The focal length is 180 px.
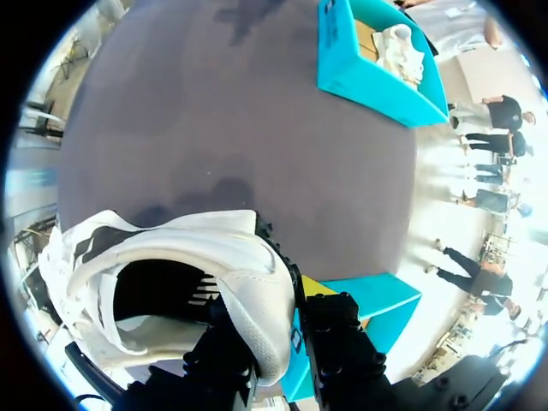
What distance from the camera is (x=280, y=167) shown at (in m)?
0.31

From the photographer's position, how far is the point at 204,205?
286 millimetres

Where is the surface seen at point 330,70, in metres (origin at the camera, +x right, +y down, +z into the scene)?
(0.079, -0.252, 0.246)

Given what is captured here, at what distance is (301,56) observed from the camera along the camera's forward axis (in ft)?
0.91

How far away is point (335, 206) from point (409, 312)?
35.3 cm

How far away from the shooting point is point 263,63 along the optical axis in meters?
0.26

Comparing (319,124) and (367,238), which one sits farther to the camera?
(367,238)

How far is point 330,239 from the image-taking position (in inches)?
14.28

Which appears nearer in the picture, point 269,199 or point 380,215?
point 269,199

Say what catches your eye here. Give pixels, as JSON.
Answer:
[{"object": "white sneaker", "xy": [170, 266]}]

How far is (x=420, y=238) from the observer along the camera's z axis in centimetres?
170.0

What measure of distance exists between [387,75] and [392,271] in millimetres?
493

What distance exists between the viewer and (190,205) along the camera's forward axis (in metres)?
0.28

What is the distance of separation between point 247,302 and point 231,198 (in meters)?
0.25

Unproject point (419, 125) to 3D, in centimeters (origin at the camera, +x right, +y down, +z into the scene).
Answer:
(35.1, -22.5, 34.0)

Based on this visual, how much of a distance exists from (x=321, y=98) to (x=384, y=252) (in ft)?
1.32

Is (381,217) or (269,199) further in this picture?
(381,217)

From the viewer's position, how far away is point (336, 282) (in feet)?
1.24
